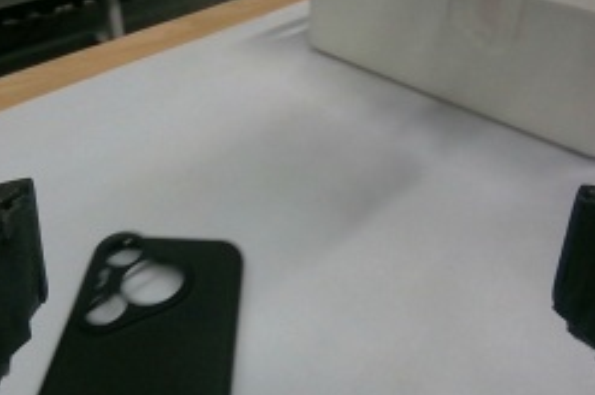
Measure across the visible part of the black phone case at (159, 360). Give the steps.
True size ≈ 7.5 cm
Edges: (56, 350), (231, 367)
Apparent size = √((231 − 56)² + (367 − 350)²) = 176 px
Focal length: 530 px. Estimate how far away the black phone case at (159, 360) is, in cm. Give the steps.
Distance = focal length × true size ÷ apparent size = 530 × 7.5 ÷ 176 = 22.6 cm
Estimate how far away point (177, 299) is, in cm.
24.1
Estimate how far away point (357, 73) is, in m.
0.44
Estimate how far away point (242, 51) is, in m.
0.48
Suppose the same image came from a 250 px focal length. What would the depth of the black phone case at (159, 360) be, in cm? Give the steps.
Distance = focal length × true size ÷ apparent size = 250 × 7.5 ÷ 176 = 10.7 cm
